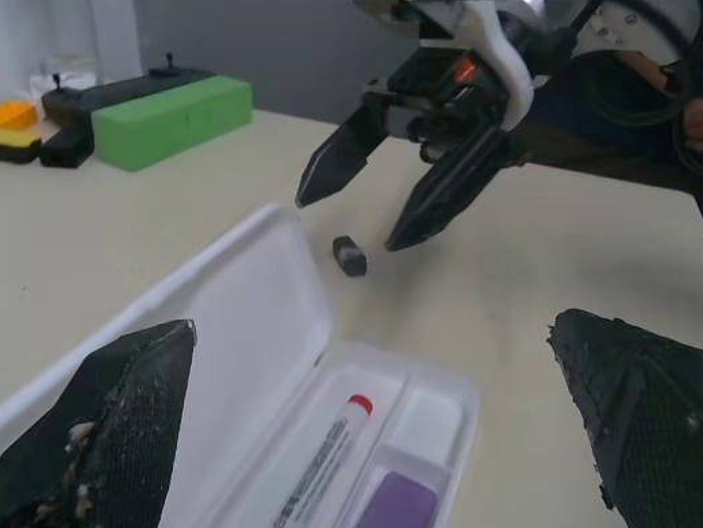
Q1. Is point (330, 256) farther from the camera than point (322, 493), or is it the other way around?
A. point (322, 493) B. point (330, 256)
A1. B

Q2. From the camera's viewpoint, is point (83, 45) closer in than point (571, 45)?
A. Yes B. No
A2. B

Q3. Say the depth of point (210, 134).
A. 1.31 m B. 0.61 m C. 0.14 m D. 0.29 m
A3. B

Q4. How much distance separates the camera from point (394, 297)?
A. 0.37 m B. 0.08 m C. 0.82 m D. 0.17 m
A4. A

Q5. How far is point (571, 45) away from point (322, 493)?
A. 0.04 m B. 0.25 m C. 0.14 m D. 0.08 m
A5. B

Q6. So how far away from us is point (406, 325) in this picture?
A. 0.35 m B. 0.75 m
A6. A

Q7. Measure how far point (406, 325) and point (83, 45) are from each other.
A. 0.59 m B. 0.86 m
A7. A

